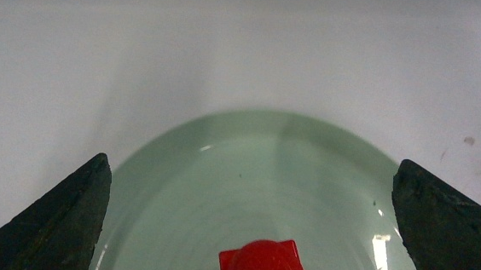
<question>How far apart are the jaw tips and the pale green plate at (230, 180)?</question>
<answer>That's about 0.102 m.</answer>
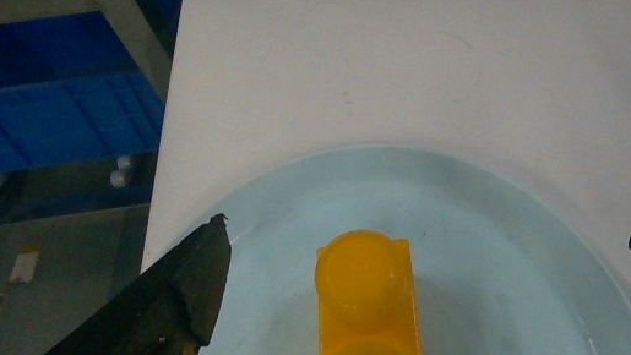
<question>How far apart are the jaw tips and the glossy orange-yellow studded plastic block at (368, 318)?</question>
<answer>That's about 0.046 m.</answer>
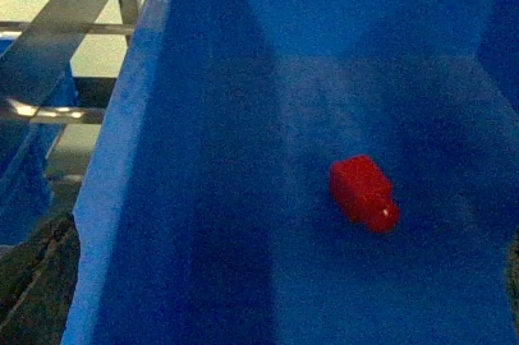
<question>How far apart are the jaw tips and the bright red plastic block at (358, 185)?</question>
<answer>That's about 0.288 m.</answer>
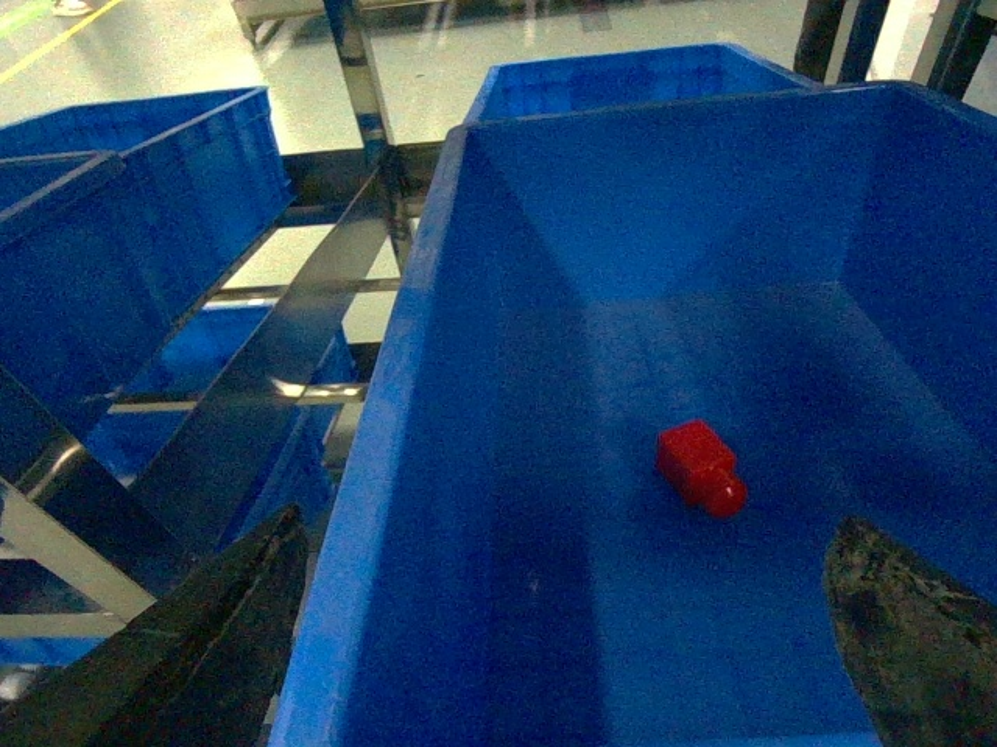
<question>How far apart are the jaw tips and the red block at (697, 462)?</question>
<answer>That's about 0.284 m.</answer>
